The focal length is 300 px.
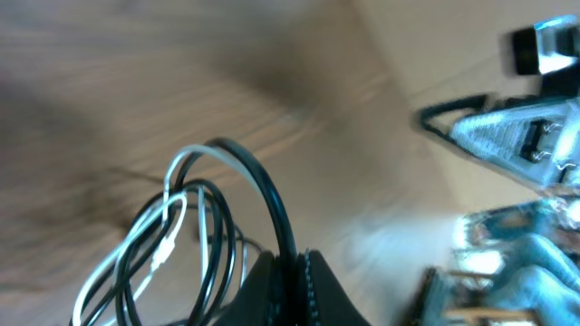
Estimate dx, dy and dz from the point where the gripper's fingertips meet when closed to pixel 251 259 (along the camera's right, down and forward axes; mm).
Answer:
(-49, 84, 267)

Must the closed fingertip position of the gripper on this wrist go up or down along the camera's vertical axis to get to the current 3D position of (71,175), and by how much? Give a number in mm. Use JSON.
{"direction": "up", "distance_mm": 23}

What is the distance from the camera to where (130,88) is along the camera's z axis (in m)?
0.326

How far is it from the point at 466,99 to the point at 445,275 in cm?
52.8

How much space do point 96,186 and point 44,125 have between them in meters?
0.069

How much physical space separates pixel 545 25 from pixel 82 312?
0.442 metres

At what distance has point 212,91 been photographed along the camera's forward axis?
40.2cm

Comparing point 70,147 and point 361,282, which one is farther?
point 361,282

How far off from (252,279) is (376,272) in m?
0.506

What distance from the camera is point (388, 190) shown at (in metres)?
0.639

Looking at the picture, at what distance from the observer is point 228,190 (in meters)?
0.370

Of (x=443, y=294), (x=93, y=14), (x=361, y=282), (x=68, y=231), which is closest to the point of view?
(x=68, y=231)

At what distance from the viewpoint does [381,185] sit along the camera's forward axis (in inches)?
24.60

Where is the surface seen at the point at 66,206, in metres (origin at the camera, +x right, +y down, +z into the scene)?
(-0.198, 0.037, 0.255)

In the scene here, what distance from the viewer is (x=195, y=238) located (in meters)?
0.323

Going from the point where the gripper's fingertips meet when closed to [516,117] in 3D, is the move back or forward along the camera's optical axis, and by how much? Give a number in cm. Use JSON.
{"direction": "forward", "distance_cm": 12.0}

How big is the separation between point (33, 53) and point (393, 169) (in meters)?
0.641

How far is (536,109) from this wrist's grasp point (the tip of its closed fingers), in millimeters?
225

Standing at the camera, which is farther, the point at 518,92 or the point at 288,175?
the point at 518,92

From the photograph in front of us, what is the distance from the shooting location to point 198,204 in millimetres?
334

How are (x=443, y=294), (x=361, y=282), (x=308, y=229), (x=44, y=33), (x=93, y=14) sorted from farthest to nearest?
1. (x=443, y=294)
2. (x=361, y=282)
3. (x=308, y=229)
4. (x=93, y=14)
5. (x=44, y=33)

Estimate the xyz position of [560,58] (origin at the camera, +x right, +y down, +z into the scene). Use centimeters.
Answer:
(21.1, -8.3, 22.9)

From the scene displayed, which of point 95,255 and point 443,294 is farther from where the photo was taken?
point 443,294

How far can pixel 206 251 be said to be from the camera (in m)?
0.320

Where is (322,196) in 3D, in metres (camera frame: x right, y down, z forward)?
(0.049, 0.055, 0.486)

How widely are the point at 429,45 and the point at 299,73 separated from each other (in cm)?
46.2

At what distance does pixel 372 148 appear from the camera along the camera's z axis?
64.7 centimetres
